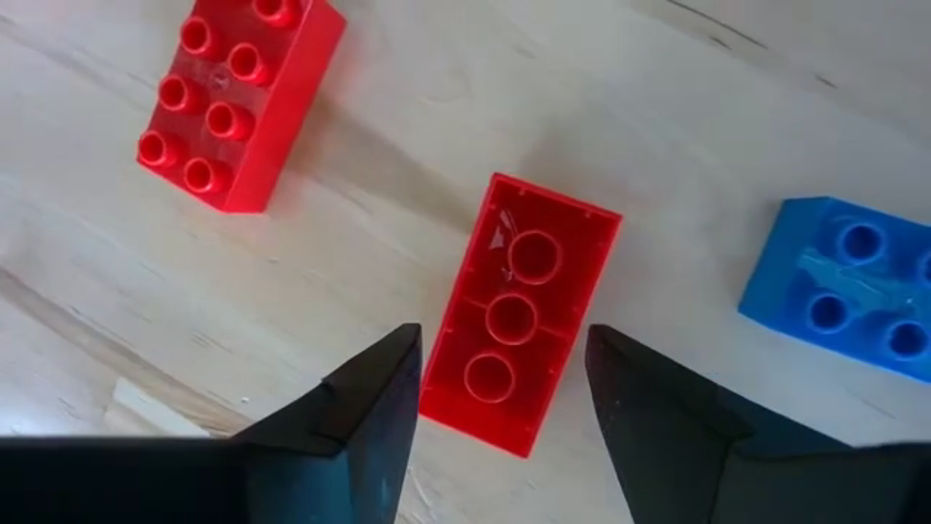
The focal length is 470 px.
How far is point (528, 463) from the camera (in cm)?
13.9
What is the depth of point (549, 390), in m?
0.107
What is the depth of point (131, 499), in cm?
3.5
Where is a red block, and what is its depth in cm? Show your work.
Position in the image: (544, 233)
Edges: (471, 434), (558, 194)
Apparent span = √((558 − 471)² + (434 − 194)²) = 255 px
Physical span ≈ 5.9 cm
Distance from the camera = focal length × physical span ÷ apparent span = 470 × 5.9 ÷ 255 = 10.9 cm
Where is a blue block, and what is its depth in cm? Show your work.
Position in the image: (838, 288)
Edges: (833, 348), (879, 212)
Apparent span = √((879 − 833)² + (348 − 212)²) = 144 px
Physical span ≈ 3.1 cm
Distance from the camera = focal length × physical span ÷ apparent span = 470 × 3.1 ÷ 144 = 10.1 cm
